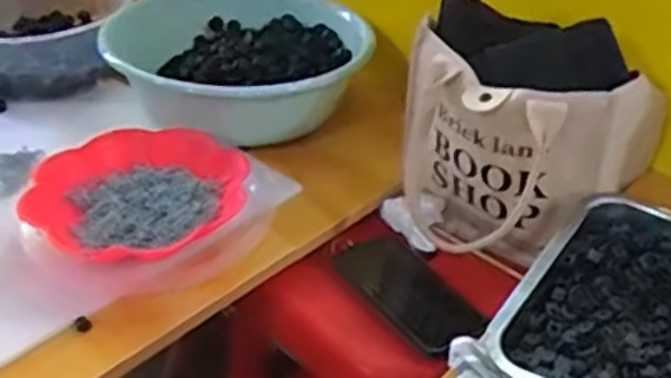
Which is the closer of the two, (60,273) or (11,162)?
(60,273)

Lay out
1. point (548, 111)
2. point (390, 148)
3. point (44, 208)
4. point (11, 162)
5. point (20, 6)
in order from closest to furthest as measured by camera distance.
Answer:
point (548, 111)
point (44, 208)
point (11, 162)
point (390, 148)
point (20, 6)

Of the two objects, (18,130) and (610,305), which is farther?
(18,130)

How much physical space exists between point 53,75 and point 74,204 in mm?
227

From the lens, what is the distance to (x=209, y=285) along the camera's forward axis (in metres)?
0.74

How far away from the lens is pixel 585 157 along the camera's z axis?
2.252 ft

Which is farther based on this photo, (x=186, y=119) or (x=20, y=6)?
(x=20, y=6)

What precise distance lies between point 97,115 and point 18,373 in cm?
37.2

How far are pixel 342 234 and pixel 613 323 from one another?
303 mm

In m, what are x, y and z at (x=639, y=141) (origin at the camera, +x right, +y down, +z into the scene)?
(0.287, -0.044, 0.741)

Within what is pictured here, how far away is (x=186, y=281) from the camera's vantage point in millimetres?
738

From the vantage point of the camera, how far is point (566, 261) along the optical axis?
0.64 m

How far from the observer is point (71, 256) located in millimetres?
696

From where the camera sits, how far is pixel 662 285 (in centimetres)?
63.0

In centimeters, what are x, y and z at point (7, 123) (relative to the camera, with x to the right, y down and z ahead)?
(-36.9, -7.2, 94.0)

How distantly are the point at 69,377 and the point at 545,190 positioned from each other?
433mm

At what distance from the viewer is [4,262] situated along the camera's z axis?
733mm

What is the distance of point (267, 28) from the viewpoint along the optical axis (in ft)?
3.41

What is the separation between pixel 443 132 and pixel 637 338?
26.3 centimetres

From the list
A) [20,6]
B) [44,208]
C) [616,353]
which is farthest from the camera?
[20,6]

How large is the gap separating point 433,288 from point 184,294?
11.52 inches

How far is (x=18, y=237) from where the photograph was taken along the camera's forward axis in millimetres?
735

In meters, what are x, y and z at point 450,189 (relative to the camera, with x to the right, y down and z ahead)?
(0.115, 0.000, 0.794)
